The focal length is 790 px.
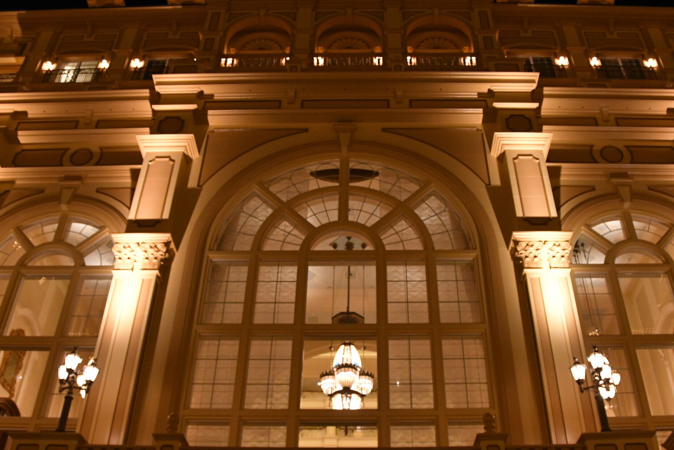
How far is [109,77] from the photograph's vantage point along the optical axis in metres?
28.1

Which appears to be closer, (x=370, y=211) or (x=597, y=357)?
(x=597, y=357)

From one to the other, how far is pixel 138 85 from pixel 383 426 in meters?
15.0

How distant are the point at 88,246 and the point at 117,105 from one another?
17.6ft

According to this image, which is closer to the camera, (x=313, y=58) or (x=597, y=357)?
(x=597, y=357)

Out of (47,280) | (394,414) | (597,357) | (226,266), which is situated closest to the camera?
(597,357)

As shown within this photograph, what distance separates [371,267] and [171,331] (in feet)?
19.7

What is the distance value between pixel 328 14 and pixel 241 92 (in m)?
5.71

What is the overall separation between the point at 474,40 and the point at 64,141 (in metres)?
14.2

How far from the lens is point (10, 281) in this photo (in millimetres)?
21706

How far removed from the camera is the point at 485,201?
2251 cm

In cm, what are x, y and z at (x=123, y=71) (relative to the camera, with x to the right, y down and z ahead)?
(-750, -540, 2843)

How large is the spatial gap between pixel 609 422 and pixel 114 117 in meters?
17.4

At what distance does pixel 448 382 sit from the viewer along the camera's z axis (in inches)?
780

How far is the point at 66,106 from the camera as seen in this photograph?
25864mm

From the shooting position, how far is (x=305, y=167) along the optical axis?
2470 centimetres

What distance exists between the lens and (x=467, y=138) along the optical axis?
2434 centimetres

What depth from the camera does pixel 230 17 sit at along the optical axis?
29.7 meters

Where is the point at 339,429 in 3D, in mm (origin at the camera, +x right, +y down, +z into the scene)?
(68, 5446, 20918)

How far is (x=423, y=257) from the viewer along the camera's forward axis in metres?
21.7

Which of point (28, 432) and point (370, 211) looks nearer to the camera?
point (28, 432)

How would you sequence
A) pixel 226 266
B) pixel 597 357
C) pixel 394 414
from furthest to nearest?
pixel 226 266
pixel 394 414
pixel 597 357

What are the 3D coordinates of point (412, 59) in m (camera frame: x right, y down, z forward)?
(2.61, -5.71, 27.37)
